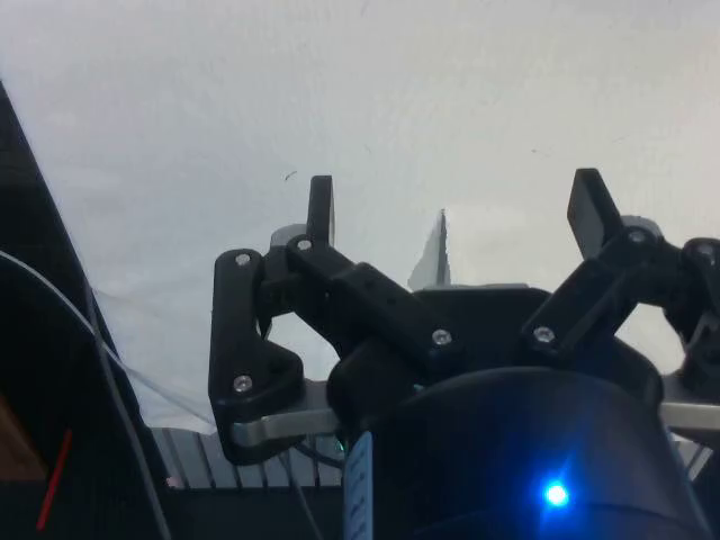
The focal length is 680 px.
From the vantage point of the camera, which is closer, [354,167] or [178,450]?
[354,167]

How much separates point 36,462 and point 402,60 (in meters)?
1.622

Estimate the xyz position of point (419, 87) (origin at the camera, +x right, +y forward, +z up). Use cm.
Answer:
(4.8, 58.4, 16.6)

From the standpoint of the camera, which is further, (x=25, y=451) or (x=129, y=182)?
(x=25, y=451)

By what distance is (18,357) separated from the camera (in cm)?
185.0

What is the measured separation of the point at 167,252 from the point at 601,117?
1.461 ft

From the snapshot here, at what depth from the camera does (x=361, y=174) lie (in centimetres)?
64.9

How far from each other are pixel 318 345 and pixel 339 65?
0.352 meters

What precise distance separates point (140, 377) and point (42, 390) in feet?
4.010

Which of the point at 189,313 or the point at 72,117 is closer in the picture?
the point at 72,117

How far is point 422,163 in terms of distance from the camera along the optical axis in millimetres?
640

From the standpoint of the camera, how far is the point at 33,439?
1891 millimetres

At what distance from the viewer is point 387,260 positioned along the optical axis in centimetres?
72.8

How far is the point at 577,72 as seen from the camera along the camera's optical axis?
575mm

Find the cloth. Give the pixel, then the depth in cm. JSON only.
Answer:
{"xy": [338, 89], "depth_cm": 58.4}

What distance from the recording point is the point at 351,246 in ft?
2.342

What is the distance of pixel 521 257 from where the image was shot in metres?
0.725

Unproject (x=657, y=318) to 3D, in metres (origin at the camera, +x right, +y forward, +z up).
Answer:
(0.339, 0.792, -0.042)
